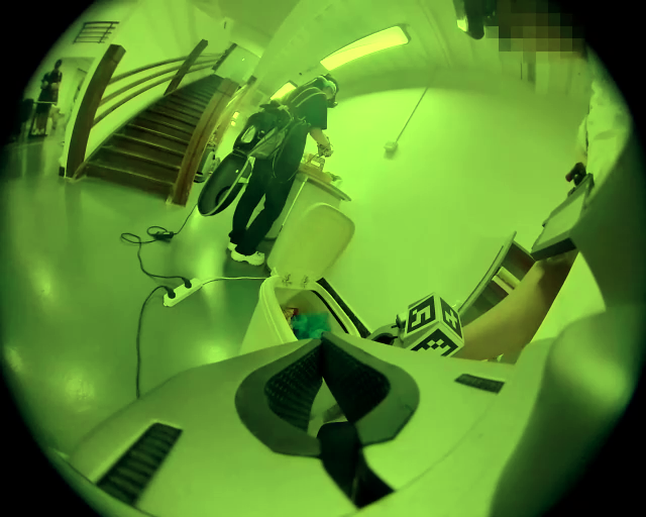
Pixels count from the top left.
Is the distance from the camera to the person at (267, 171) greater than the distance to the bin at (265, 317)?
yes
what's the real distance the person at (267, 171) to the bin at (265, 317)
about 93.2 centimeters
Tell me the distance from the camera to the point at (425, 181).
about 86.9 centimeters
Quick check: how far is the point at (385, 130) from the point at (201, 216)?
about 198.3 centimeters
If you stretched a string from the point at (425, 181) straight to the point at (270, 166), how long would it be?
about 104.5 centimeters
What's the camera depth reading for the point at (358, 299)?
about 111.3 centimeters
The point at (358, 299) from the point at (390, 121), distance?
about 166.2 centimeters
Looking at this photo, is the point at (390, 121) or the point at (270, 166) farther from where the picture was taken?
the point at (390, 121)
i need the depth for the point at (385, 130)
about 112.9 centimeters
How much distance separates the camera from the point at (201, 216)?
about 127.5 centimeters
